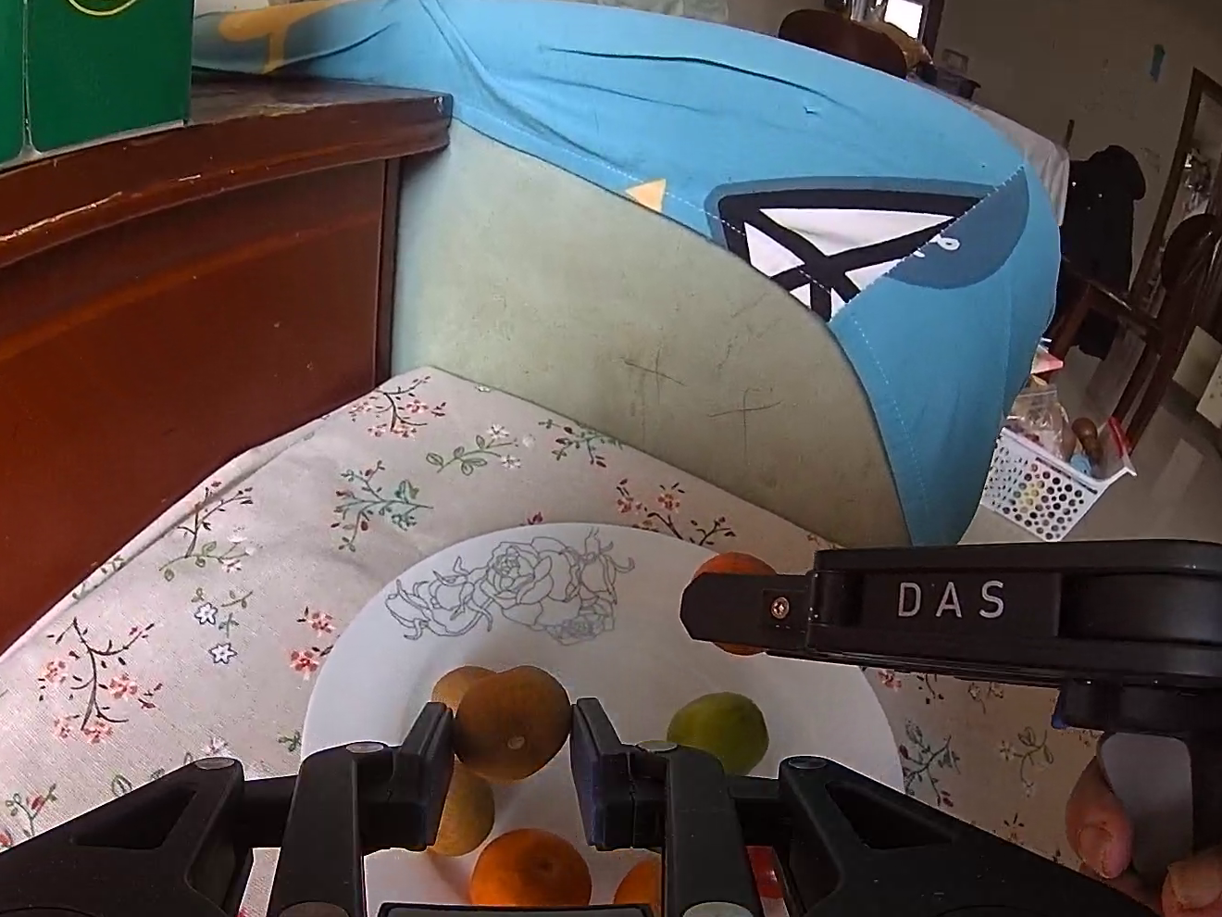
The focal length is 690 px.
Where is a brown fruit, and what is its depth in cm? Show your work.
Location: (514, 720)
Edges: (468, 766), (555, 679)
Apparent size = √((555 − 468)² + (766 − 679)²) = 123 px
Physical size ≈ 2.7 cm
Depth = focal length × physical size / apparent size = 690 × 2.7 / 123 = 15.1 cm
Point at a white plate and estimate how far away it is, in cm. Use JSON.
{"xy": [580, 603], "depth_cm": 26.8}
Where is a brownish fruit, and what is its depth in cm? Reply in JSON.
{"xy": [467, 816], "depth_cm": 18.0}
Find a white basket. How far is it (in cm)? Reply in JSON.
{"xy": [1033, 490], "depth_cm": 94.0}
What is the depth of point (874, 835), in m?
0.079
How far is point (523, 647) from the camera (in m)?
0.251
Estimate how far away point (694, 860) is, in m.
0.072
